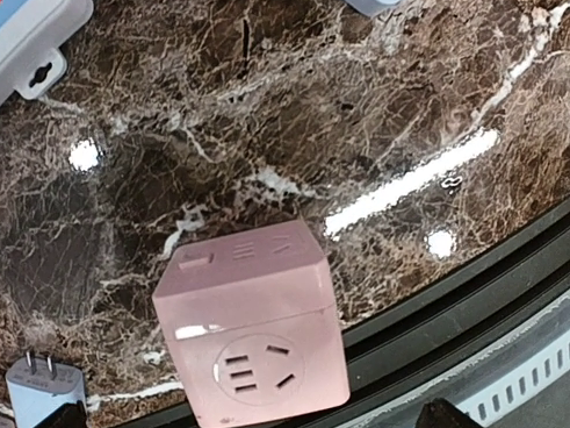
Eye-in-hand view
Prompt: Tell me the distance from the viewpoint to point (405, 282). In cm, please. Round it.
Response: ~19 centimetres.

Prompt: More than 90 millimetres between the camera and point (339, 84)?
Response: Yep.

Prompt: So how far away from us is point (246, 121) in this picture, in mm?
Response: ~168 millimetres.

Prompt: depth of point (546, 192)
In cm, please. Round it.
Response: ~19 centimetres.

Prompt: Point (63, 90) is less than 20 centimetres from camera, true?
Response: Yep.

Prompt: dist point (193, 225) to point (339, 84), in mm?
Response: ~90 millimetres.

